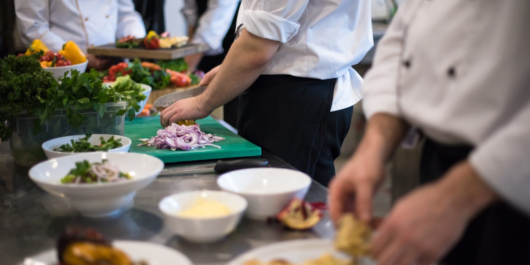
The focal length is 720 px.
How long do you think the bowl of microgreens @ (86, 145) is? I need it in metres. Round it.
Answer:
0.2
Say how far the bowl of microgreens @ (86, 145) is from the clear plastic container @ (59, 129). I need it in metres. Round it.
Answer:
0.1
